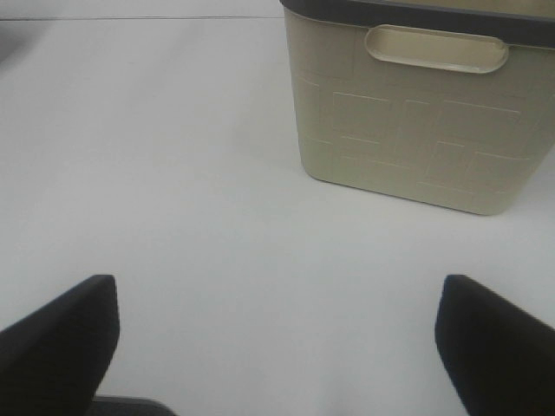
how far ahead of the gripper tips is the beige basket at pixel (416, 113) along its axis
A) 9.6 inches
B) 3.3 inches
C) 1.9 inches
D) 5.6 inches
A
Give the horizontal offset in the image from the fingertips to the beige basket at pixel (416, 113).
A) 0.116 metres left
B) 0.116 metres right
B
